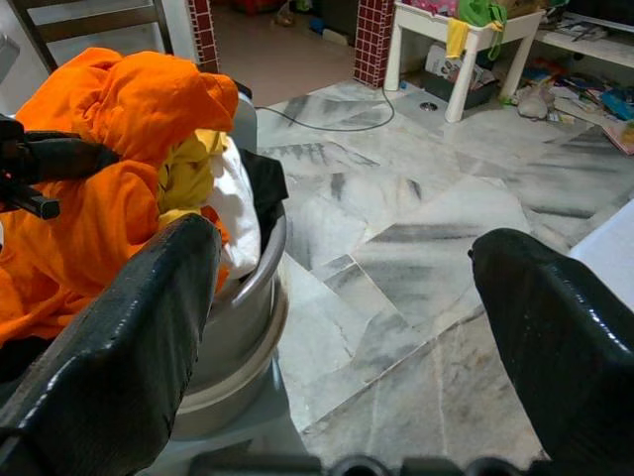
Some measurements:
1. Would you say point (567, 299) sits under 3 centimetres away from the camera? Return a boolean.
False
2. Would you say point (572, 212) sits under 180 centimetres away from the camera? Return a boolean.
True
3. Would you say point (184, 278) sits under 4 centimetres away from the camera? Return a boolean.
False
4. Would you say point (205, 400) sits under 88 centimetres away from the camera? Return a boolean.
True
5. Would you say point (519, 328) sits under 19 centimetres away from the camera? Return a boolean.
True
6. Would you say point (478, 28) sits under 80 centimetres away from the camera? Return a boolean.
False
